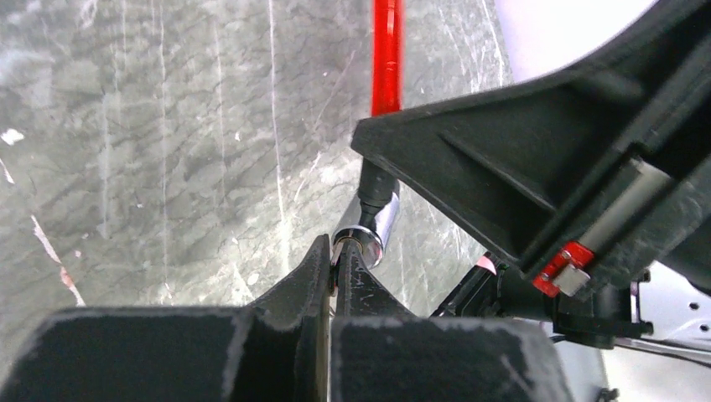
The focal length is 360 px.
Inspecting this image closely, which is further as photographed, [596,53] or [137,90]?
[137,90]

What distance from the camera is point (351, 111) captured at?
1.029ft

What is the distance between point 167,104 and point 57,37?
5.6 cm

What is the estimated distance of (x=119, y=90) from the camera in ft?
0.641

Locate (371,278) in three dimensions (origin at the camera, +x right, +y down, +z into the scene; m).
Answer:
(0.005, 0.021, 0.099)

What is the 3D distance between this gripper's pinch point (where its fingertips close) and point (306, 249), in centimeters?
12.5

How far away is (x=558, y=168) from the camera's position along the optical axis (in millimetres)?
119

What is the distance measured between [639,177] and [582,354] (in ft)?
2.379

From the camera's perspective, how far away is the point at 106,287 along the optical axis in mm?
184

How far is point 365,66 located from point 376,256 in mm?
229

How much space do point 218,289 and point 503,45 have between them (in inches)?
20.99

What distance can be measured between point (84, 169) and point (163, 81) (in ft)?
0.218

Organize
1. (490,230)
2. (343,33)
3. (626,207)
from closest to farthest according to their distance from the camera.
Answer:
1. (626,207)
2. (490,230)
3. (343,33)

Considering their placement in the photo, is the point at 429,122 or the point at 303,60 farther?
the point at 303,60

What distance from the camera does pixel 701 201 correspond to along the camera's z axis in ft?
0.298

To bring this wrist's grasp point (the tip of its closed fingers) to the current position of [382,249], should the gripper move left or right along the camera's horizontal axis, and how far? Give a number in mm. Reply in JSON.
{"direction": "right", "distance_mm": 18}

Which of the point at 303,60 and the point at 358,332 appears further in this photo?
the point at 303,60

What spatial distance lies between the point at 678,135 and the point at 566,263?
0.150 ft

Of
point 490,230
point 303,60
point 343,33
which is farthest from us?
point 343,33

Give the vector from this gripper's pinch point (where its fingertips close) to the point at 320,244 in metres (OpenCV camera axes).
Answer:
(-0.006, -0.002, -0.019)

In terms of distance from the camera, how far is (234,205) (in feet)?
0.770

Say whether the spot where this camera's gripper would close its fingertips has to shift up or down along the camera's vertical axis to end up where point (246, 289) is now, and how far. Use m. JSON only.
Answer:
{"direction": "down", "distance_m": 0.039}

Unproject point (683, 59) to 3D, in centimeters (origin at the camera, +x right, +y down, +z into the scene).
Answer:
(8.7, -3.8, 9.4)

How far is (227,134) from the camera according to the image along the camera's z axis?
9.28 inches

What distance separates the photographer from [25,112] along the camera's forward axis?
16.8 centimetres

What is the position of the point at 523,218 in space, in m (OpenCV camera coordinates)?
(0.060, 0.005, 0.128)
